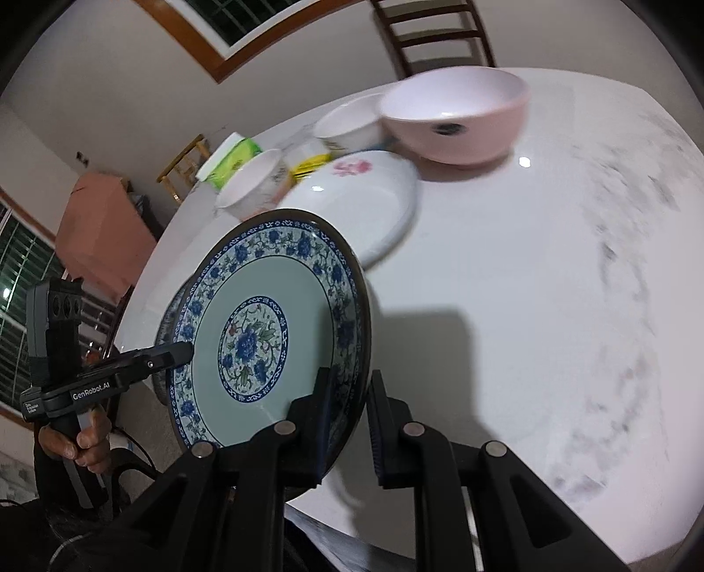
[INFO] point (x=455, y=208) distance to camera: 21.9 cm
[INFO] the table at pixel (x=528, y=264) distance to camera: 16.7 cm
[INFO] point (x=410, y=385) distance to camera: 17.3 cm
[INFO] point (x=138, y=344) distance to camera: 44.0 cm
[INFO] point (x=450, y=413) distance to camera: 15.3 cm
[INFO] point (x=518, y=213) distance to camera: 18.6 cm
